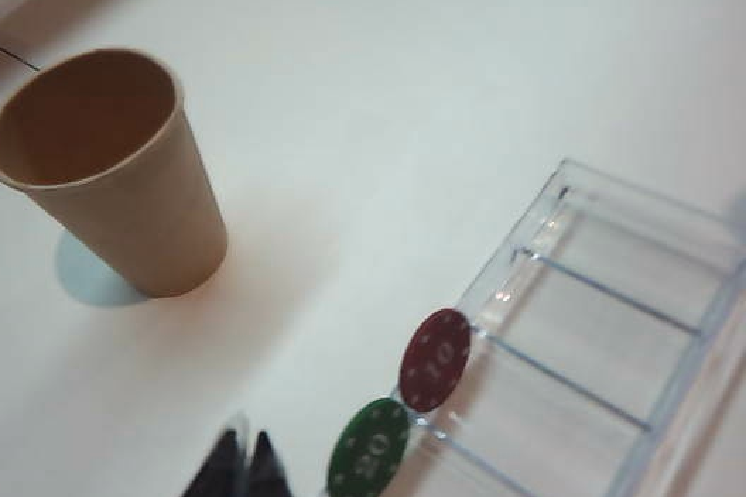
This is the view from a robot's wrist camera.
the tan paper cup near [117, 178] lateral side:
Left.
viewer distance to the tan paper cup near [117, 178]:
8.6 in.
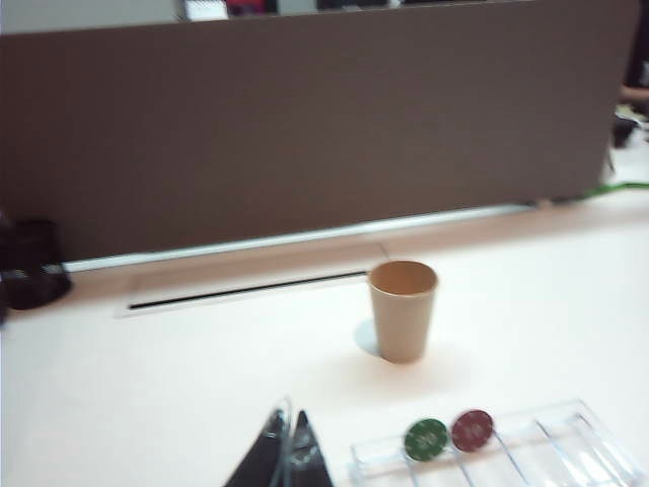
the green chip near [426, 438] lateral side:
Right.
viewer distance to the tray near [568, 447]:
15.0 in.
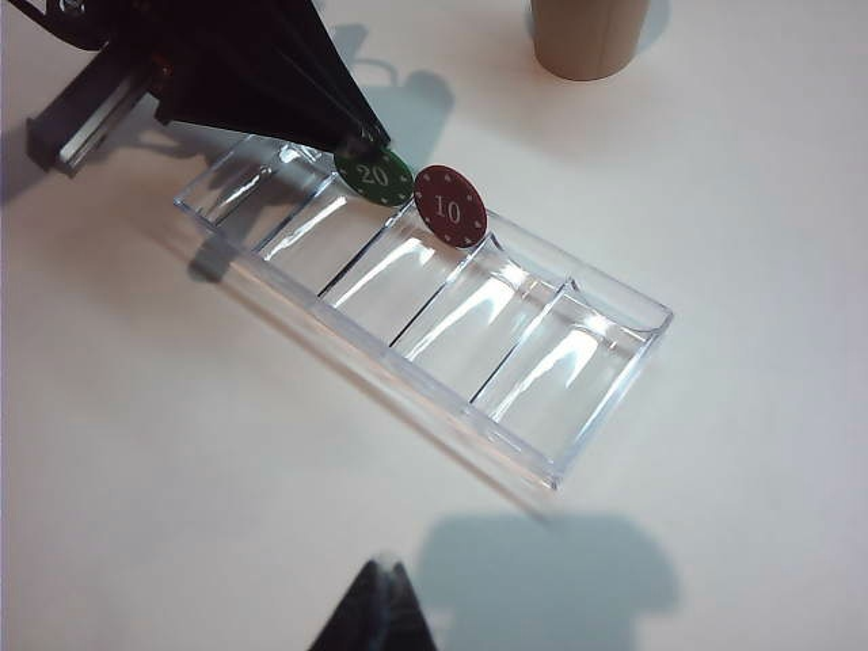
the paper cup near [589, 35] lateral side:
Right.
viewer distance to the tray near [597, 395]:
9.4 in.
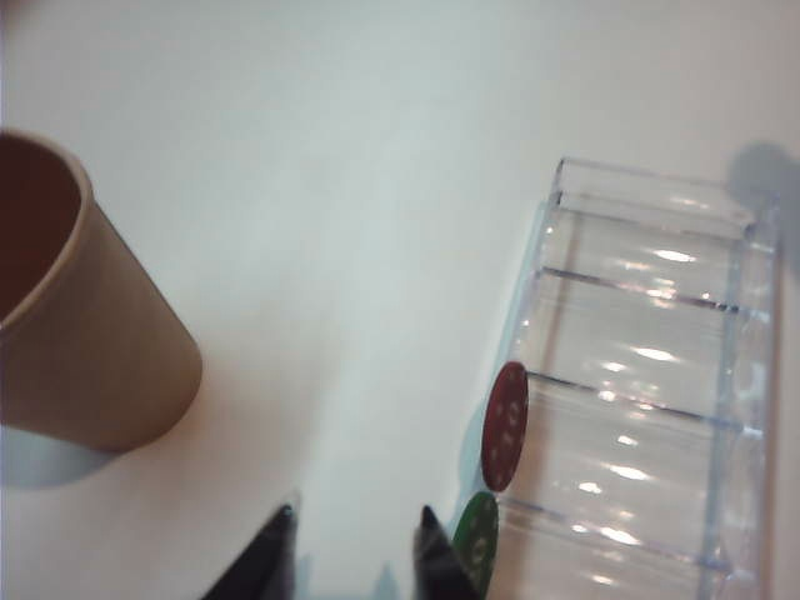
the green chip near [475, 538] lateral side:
Right.
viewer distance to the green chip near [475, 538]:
5.9 in.
